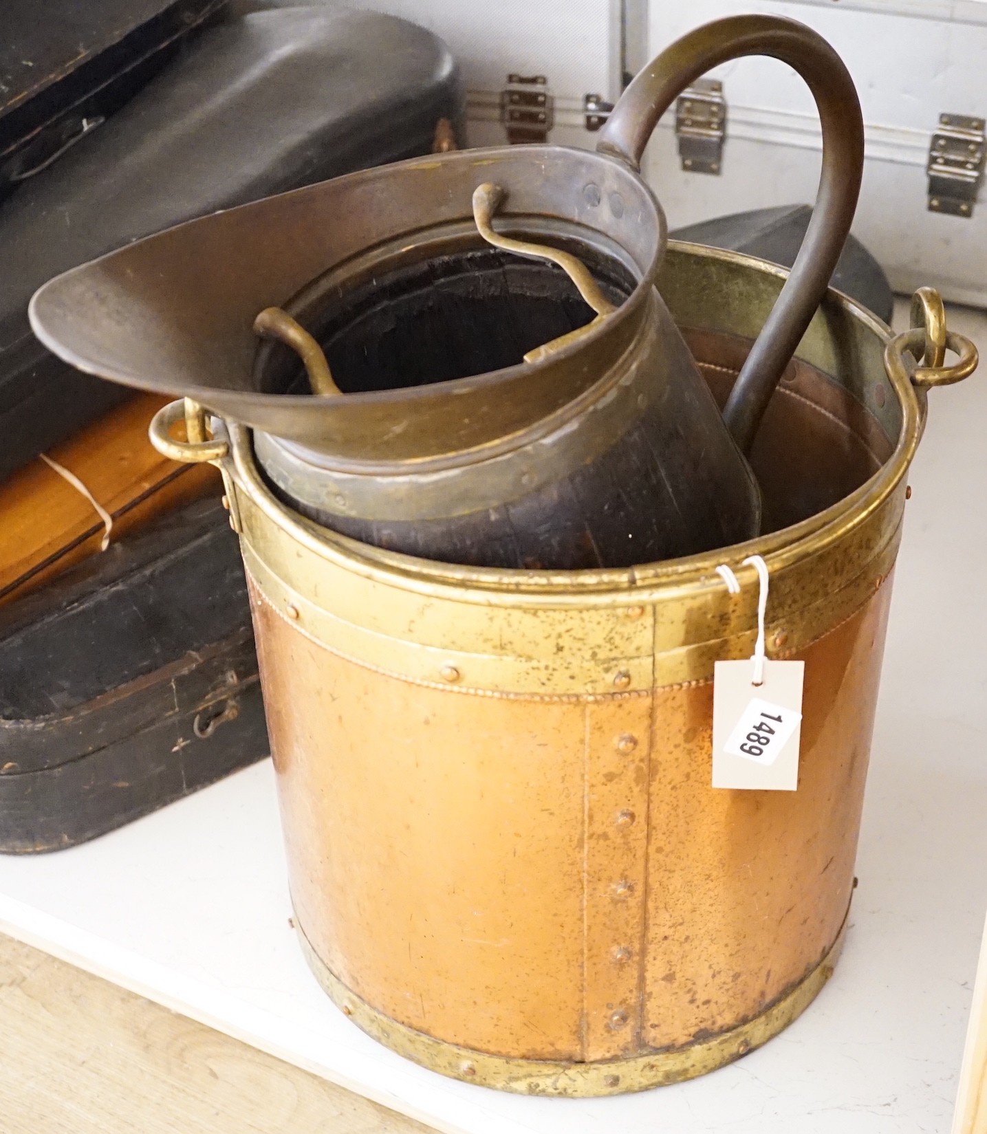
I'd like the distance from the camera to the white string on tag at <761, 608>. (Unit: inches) From the viewpoint of this photo, the white string on tag at <761, 608> is 36.1 inches away.
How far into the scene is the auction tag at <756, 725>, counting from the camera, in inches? The auction tag at <756, 725> appears at a camera distance of 37.0 inches.
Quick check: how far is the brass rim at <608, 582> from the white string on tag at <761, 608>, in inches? A string stretched from the brass rim at <608, 582> to the white string on tag at <761, 608> would measure 2.7 inches.
